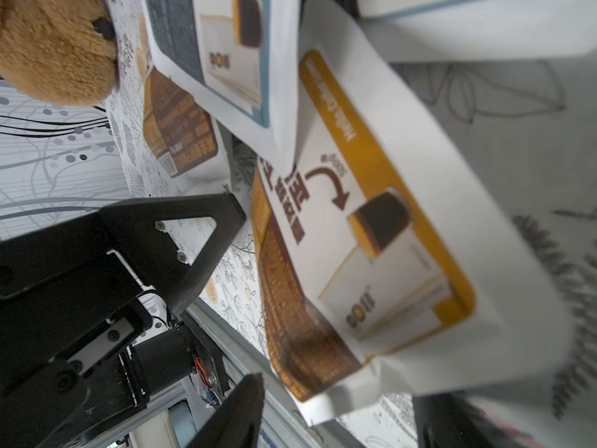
Question: Would you disagree or agree with calling it a mistake to say the brown plush bear at pixel x=44, y=35 is left of the gripper from the camera's view?
(1) agree (2) disagree
Answer: 2

Question: If a detector's box slid from the white pouch at pixel x=410, y=296 onto the brown plush bear at pixel x=44, y=35 by mistake, did it slide right or left?
(1) right (2) left
Answer: 2

Question: Tearing strips off a print of this image starting at its bottom, which of the white pouch at pixel x=410, y=296 or the brown plush bear at pixel x=44, y=35 is torn away first?
(1) the white pouch (2) the brown plush bear
Answer: 1

Question: Scrolling through this picture from its upper end, which of the brown plush bear at pixel x=44, y=35 or the white pouch at pixel x=410, y=296 do you come across first?
(1) the white pouch (2) the brown plush bear
Answer: 2

